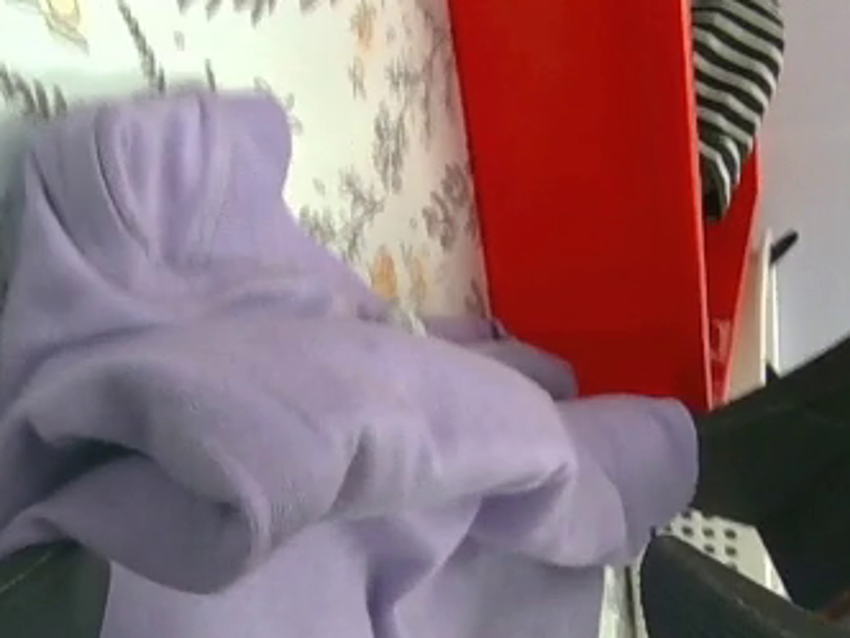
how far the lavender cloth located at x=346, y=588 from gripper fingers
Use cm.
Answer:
Approx. 5.5 cm.
